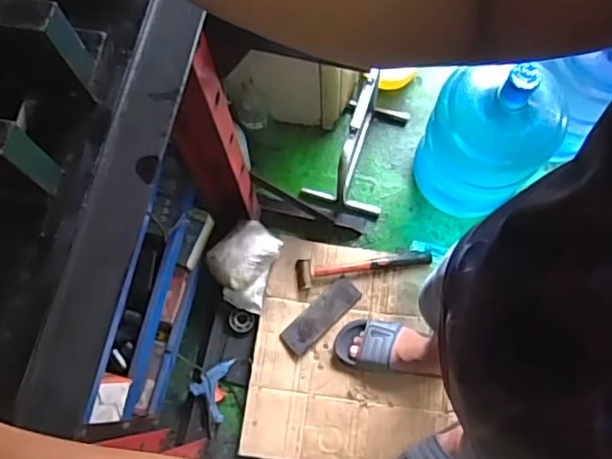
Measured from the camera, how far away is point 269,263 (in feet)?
4.50

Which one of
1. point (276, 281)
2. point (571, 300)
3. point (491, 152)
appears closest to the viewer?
point (571, 300)

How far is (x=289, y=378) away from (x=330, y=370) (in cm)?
9.6

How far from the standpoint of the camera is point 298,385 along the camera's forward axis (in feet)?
4.51

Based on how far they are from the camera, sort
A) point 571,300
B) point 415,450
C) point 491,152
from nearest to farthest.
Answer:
point 571,300
point 491,152
point 415,450

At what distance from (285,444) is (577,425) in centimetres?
113.4

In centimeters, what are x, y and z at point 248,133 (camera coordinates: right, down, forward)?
(-14.0, -23.2, 145.9)

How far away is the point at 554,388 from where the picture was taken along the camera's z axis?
1.028 feet

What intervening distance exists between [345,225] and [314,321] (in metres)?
0.25

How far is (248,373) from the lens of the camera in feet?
4.54

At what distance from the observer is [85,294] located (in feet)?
1.63

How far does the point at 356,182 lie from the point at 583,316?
1.22 m

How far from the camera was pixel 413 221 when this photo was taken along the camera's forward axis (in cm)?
149.0

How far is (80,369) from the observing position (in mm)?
483

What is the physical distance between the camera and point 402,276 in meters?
1.43

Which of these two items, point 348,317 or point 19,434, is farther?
point 348,317

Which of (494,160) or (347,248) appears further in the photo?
(347,248)

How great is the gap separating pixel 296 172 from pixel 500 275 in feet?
3.68

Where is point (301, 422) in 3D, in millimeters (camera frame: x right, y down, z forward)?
(-11, 434, 1350)

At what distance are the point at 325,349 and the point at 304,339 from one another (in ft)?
0.18

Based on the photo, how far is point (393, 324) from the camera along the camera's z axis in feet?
4.50

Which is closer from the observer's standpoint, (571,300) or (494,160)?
(571,300)

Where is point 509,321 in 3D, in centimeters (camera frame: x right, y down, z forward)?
(13.1, 5.9, 38.7)
